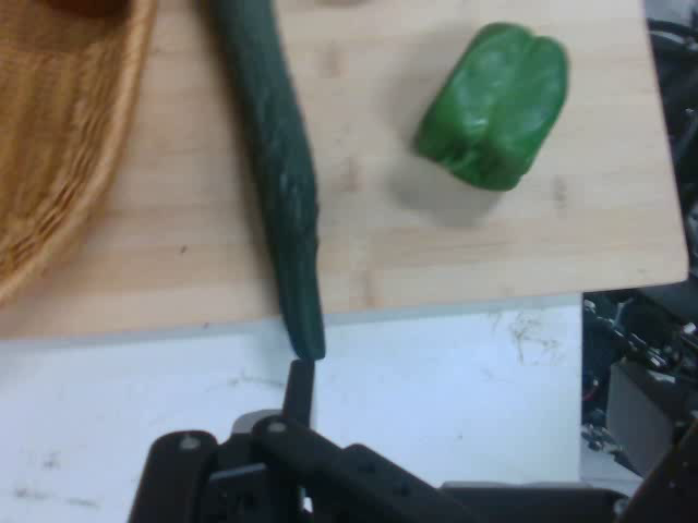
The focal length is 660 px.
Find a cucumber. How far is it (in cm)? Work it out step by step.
Location: (245, 22)
Edge pixels: (255, 182), (313, 168)
Size in pixels = sqrt((313 - 255)^2 + (182 - 168)^2) = 60 px
Physical size: about 3.3 cm
Depth = focal length * physical size / size in pixels = 660 * 3.3 / 60 = 36.3 cm
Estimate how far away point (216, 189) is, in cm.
38.3
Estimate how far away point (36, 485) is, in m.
0.356
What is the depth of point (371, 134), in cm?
39.3
